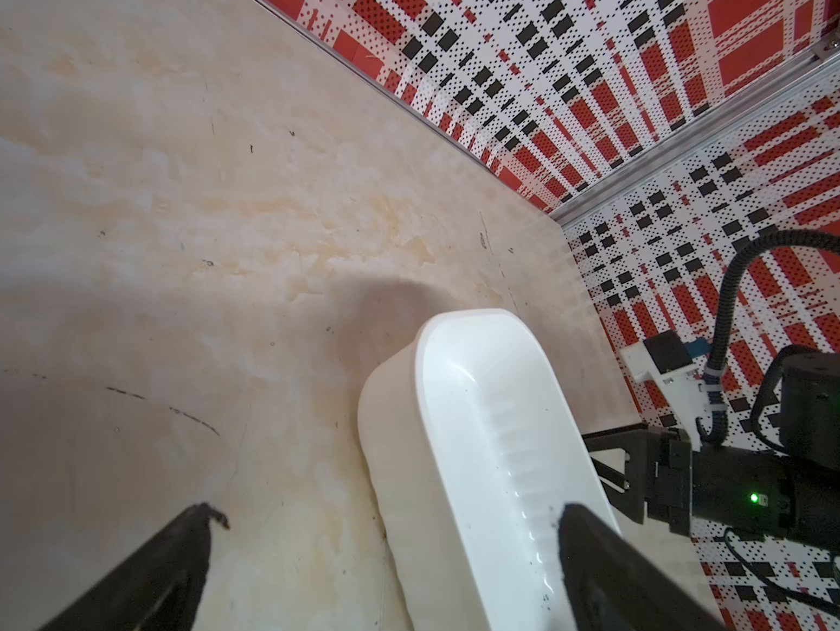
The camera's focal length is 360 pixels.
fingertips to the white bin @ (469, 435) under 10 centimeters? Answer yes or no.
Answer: no
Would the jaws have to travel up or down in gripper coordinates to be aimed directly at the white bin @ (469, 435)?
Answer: down
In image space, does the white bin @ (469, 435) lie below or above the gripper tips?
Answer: above
